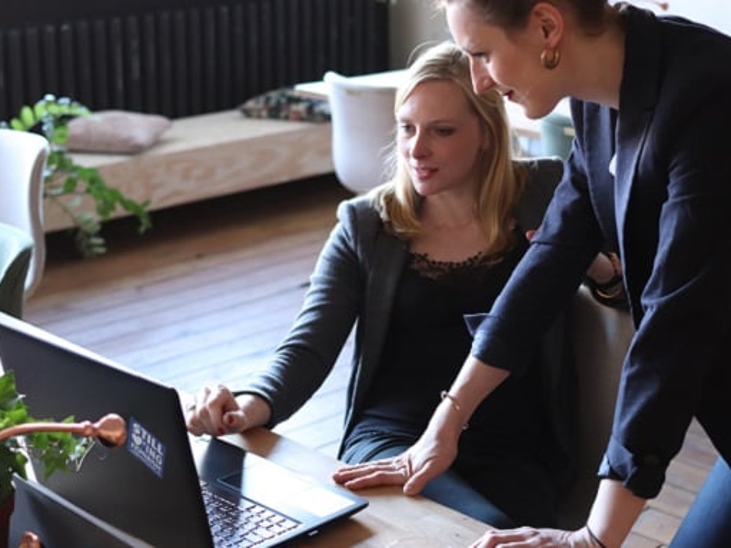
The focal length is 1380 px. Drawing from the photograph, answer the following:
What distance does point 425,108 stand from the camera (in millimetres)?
2403

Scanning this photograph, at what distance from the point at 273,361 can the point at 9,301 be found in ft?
2.81

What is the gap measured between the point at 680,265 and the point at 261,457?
70cm

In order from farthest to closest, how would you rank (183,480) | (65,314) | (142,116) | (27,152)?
(142,116)
(65,314)
(27,152)
(183,480)

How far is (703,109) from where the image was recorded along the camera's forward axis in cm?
150

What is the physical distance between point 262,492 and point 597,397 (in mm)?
703

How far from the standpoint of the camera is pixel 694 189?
1.48 meters

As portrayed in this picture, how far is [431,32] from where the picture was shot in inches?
287

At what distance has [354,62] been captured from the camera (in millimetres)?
7297

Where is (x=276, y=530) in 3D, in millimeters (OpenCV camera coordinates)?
(-108, 313, 1687)

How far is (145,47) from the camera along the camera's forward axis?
653 centimetres

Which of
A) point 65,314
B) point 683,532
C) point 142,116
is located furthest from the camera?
point 142,116

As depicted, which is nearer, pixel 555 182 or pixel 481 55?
pixel 481 55

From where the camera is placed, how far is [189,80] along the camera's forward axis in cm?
675

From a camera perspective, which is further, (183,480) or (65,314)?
(65,314)

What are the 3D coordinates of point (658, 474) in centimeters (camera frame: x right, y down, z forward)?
(32, 22, 152)

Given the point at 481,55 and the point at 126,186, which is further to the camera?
the point at 126,186

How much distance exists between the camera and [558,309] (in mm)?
1949

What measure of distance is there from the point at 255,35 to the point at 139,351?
2736 millimetres

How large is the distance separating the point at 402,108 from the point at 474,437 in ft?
1.93

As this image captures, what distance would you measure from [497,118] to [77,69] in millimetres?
4245

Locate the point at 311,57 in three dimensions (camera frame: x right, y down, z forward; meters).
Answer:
(-0.28, -1.12, 7.14)

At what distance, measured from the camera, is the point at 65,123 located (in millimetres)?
5906
